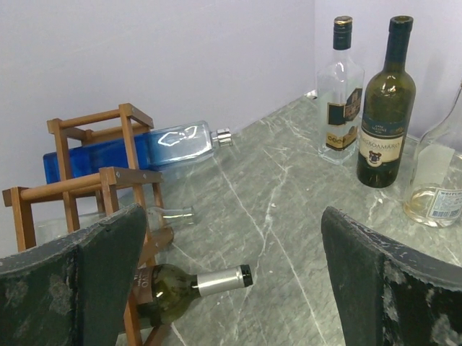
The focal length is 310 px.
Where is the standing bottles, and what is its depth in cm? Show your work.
Pixel: (385, 108)
Edge pixels: (365, 96), (413, 106)
Apparent size = sqrt((413 - 365)^2 + (106 - 96)^2) = 49 px
Actual size ≈ 7.4 cm
Depth = focal length * actual size / apparent size = 310 * 7.4 / 49 = 46.8 cm
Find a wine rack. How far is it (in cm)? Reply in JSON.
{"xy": [87, 187], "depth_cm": 38.1}
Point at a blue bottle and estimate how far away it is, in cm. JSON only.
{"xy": [150, 148], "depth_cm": 51.9}
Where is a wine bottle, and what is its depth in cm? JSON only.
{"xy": [186, 285], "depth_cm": 39.0}
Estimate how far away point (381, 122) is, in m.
0.494
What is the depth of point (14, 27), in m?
0.456
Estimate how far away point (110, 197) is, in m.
0.353
